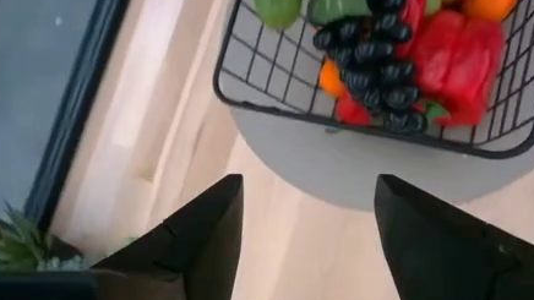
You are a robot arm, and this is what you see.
The distance from the fingertips to the cucumber is 19.8 centimetres.
The distance from the fingertips to the basket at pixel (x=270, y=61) is 35.1 centimetres.
